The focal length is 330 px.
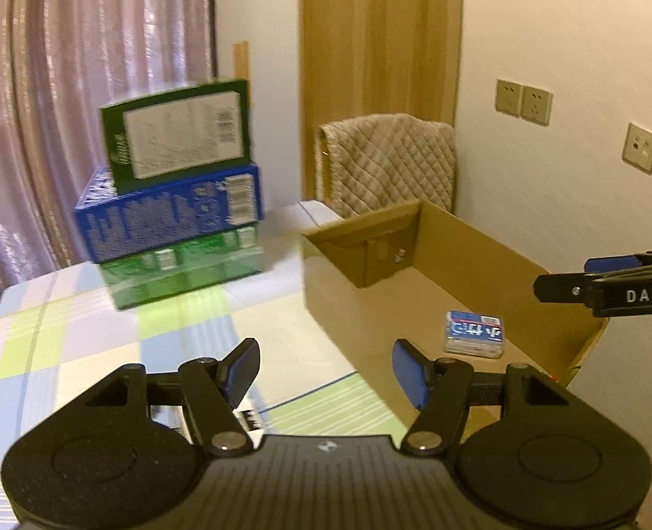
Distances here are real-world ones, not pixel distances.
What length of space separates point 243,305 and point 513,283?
1.264 ft

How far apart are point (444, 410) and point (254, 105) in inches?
38.93

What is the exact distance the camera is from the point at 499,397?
0.08m

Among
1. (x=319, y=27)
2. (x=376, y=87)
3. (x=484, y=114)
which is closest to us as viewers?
(x=319, y=27)

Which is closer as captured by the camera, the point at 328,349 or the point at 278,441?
the point at 278,441

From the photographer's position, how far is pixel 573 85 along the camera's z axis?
1.717ft

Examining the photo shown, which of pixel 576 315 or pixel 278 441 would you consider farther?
pixel 576 315

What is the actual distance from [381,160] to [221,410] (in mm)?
749

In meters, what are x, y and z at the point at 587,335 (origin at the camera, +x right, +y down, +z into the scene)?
(0.305, 0.083, 0.295)

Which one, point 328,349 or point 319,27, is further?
point 319,27

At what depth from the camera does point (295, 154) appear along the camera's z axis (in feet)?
2.43

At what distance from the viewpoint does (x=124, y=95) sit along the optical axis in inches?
40.41

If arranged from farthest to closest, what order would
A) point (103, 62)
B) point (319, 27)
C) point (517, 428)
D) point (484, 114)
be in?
point (103, 62) → point (484, 114) → point (319, 27) → point (517, 428)

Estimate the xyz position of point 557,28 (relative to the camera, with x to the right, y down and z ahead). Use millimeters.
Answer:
(539, -550, 484)

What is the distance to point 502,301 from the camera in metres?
0.41

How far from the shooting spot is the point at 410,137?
0.76 meters

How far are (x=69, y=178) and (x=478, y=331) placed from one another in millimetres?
1489

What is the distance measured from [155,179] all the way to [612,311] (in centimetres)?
48.3

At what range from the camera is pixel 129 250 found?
1.390 feet

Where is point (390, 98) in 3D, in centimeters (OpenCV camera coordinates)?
(15.7, -40.8, 73.8)

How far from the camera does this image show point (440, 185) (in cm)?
86.4

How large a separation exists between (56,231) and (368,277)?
1347 millimetres

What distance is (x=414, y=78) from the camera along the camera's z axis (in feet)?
2.43
